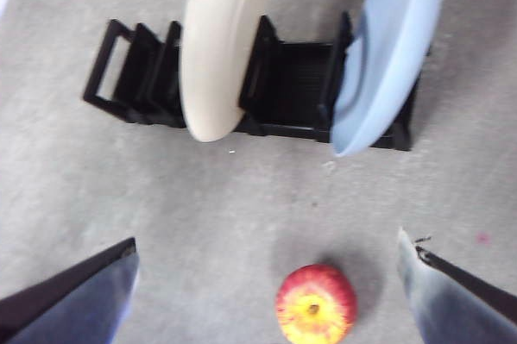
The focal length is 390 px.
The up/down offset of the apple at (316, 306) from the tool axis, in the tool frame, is 150 millimetres down.
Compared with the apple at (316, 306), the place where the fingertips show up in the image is higher.
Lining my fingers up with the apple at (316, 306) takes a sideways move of 39 millimetres to the right.
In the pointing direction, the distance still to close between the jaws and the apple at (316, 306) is 149 millimetres.
